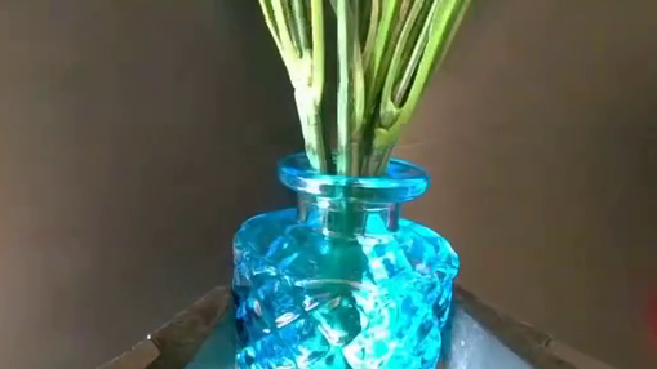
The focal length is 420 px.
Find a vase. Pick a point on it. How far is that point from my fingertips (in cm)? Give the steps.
Where the fingertips would meet: at (338, 309), depth ≈ 11.0 cm
Vase: at (346, 271), depth ≈ 8.3 cm
Forward = object depth − fingertip depth = 8.3 − 11.0 = -2.7 cm
Right of the fingertips ≈ -0.1 cm
Down from the fingertips ≈ -1.2 cm
Distance = √(forward² + right² + down²) = √((-2.7)² + (-0.1)² + (-1.2)²) = 3.0 cm
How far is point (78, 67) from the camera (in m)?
0.16
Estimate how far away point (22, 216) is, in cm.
16.4
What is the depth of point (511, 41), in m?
0.17
